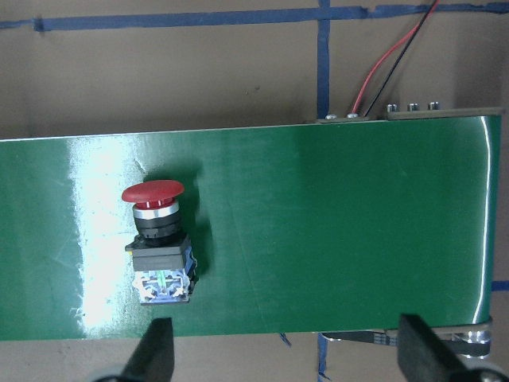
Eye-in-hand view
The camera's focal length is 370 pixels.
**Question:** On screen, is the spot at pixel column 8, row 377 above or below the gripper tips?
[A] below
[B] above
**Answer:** [A]

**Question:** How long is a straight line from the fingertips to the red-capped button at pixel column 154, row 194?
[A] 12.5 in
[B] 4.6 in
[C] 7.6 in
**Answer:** [B]

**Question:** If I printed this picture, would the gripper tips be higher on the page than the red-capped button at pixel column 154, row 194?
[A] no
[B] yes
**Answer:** [A]

